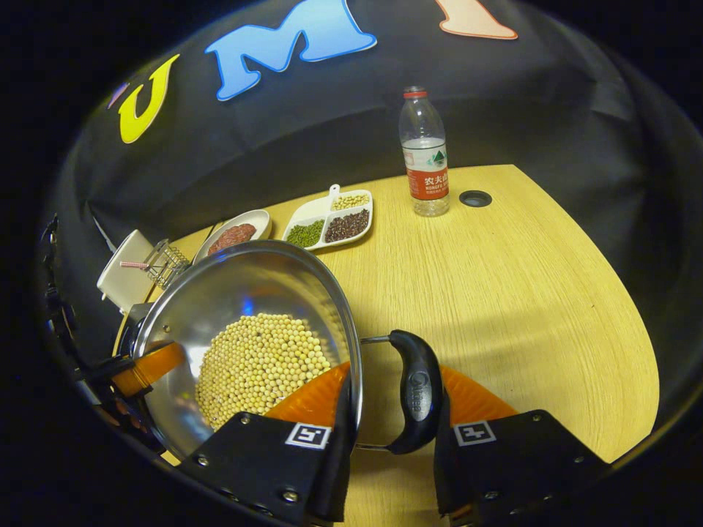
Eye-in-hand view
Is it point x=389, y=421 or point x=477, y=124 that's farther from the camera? My answer is point x=477, y=124.
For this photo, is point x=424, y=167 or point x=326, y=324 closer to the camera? Closer: point x=326, y=324
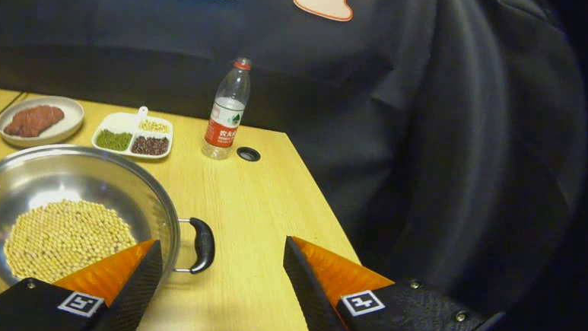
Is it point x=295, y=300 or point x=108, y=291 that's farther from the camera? My answer is point x=295, y=300.
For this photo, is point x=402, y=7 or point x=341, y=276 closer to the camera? Closer: point x=341, y=276
